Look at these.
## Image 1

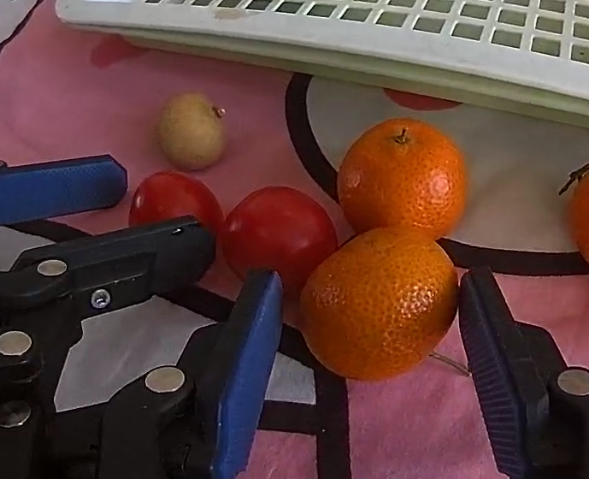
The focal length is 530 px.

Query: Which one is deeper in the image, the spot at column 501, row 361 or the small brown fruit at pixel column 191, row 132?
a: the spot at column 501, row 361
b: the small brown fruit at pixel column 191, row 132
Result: b: the small brown fruit at pixel column 191, row 132
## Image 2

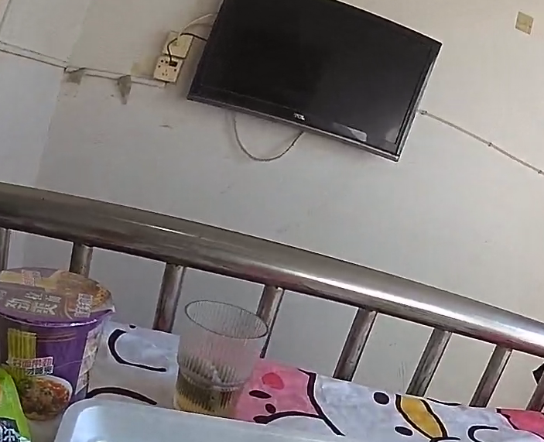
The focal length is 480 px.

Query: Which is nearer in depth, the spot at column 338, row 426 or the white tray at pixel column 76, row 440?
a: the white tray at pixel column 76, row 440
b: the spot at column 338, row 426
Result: a: the white tray at pixel column 76, row 440
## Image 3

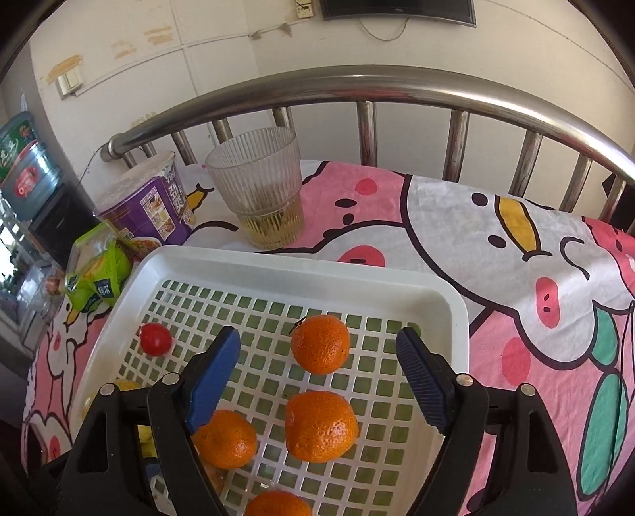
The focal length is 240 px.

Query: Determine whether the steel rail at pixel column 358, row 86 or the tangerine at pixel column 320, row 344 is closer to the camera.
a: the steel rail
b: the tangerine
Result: b: the tangerine
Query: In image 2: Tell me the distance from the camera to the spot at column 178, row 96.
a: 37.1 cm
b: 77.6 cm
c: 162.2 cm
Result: c: 162.2 cm
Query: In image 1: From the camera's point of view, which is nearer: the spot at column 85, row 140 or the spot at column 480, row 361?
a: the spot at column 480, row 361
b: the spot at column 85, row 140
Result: a: the spot at column 480, row 361
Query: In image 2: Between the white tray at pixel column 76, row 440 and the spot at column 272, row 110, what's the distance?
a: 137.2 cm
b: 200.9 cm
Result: a: 137.2 cm
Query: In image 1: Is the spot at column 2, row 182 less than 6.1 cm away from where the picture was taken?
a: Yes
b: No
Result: b: No
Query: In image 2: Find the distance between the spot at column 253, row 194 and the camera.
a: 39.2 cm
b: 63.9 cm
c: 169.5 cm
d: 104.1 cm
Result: c: 169.5 cm
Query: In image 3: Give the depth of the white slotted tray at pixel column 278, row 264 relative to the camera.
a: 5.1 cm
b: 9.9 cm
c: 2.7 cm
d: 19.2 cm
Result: d: 19.2 cm
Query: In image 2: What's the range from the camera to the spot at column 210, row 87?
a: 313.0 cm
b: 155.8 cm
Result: b: 155.8 cm
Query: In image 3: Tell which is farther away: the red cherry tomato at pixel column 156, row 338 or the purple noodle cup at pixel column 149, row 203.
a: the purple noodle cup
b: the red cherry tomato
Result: a: the purple noodle cup
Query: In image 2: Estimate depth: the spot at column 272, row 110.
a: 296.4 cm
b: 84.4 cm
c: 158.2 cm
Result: c: 158.2 cm
